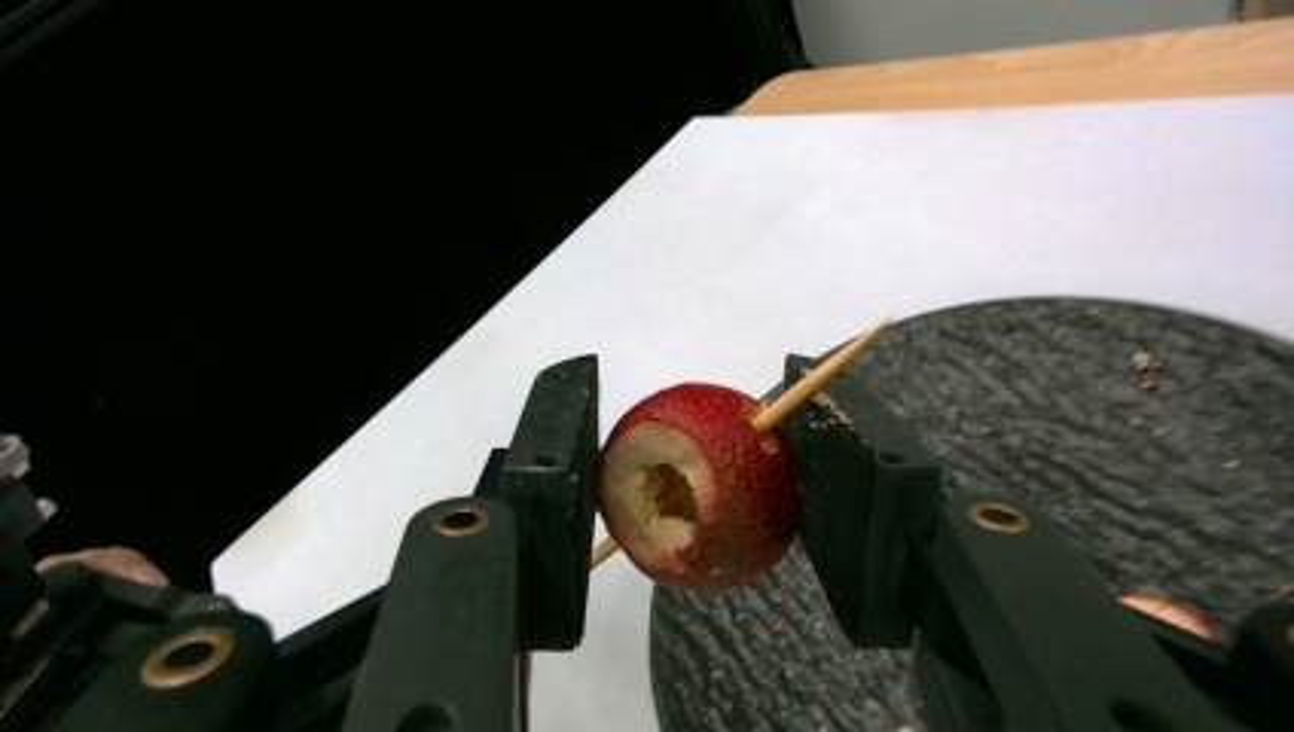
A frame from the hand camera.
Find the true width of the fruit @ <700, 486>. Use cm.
Approx. 2.6 centimeters.
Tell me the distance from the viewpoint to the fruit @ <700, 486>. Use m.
Approx. 0.084 meters.
